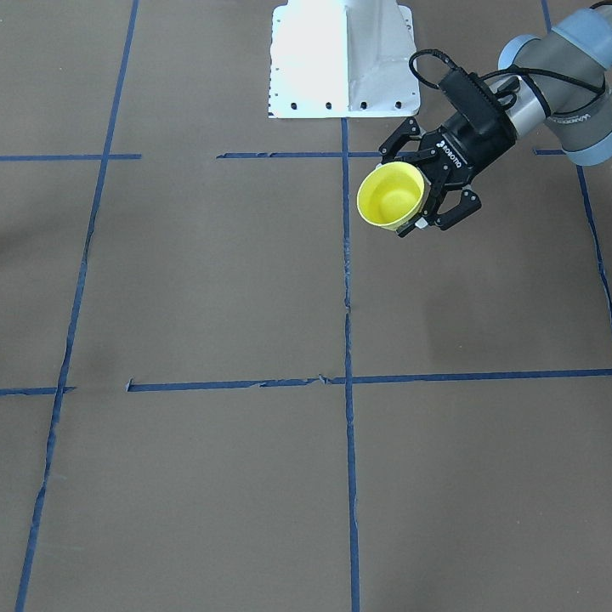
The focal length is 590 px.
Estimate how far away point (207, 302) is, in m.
0.88
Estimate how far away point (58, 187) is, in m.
0.94
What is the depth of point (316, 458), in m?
0.79
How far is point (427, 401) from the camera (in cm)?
82.7
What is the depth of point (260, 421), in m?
0.81
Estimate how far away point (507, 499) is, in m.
0.78
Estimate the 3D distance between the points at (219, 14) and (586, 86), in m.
0.77
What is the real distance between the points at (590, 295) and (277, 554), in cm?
58.7
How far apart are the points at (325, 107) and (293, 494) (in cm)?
64.4
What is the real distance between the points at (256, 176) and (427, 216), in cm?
39.0
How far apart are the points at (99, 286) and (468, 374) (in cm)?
56.5
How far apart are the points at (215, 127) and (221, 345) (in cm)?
40.6
